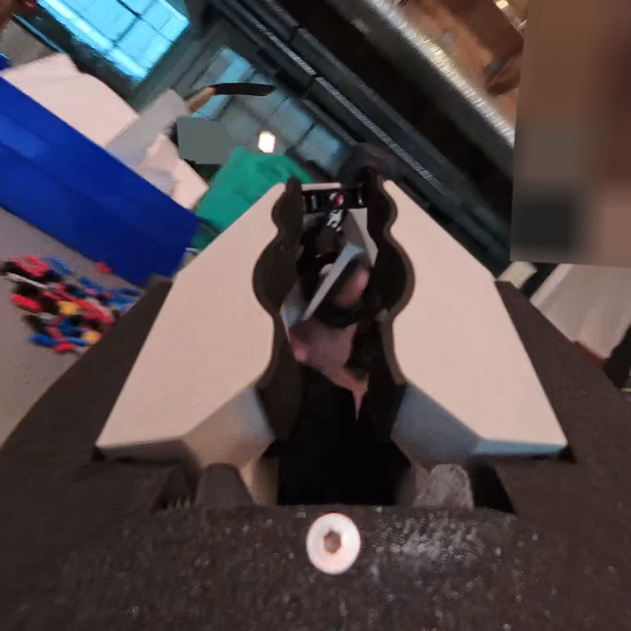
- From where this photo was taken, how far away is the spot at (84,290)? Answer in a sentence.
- The camera is 38.6 centimetres from the spot at (84,290).
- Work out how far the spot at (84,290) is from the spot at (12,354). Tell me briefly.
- Roughly 12.6 centimetres.
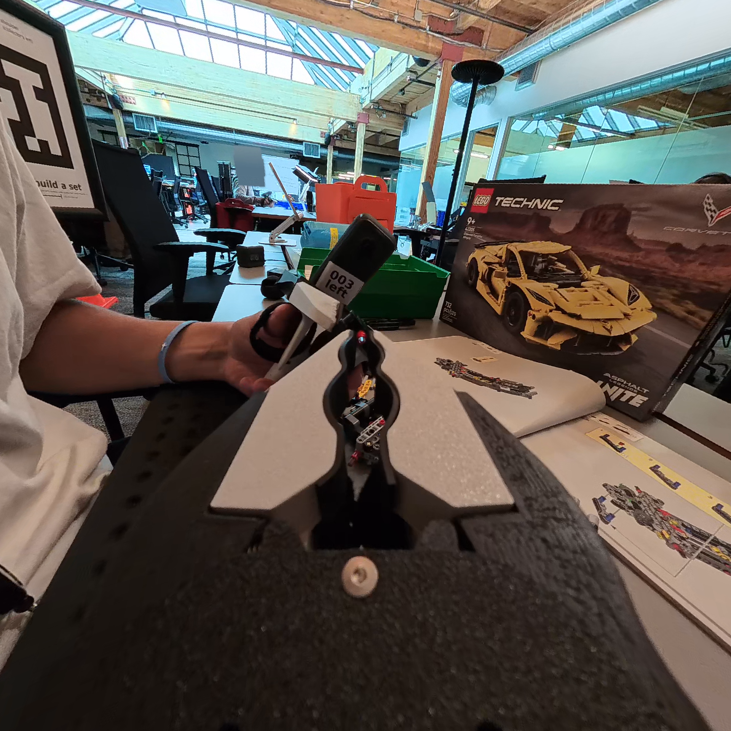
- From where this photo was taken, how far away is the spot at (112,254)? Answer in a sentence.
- The camera is 298.3 centimetres from the spot at (112,254).
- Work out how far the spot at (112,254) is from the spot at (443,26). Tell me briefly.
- Roughly 526.7 centimetres.
